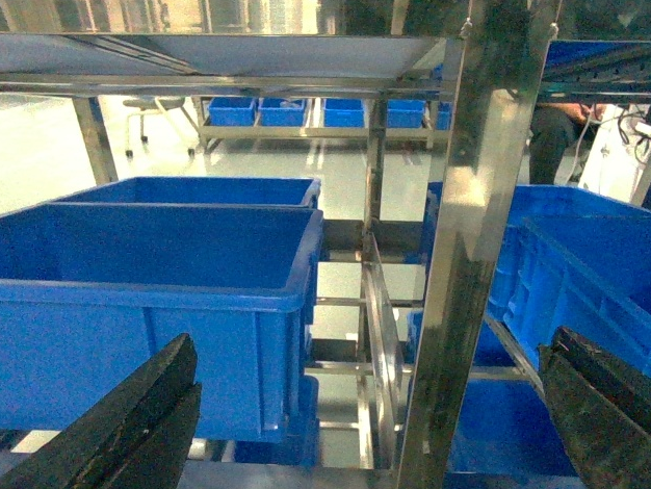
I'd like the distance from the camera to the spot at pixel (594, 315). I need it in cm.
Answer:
40.2 cm
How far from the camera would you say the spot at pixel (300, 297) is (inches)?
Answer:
14.1 in
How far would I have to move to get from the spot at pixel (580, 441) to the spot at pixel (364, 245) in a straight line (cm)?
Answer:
96.9 cm
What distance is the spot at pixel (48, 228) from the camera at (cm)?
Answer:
69.6 cm
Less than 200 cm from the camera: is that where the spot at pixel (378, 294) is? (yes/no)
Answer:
yes
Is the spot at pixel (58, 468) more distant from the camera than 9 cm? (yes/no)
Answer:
no
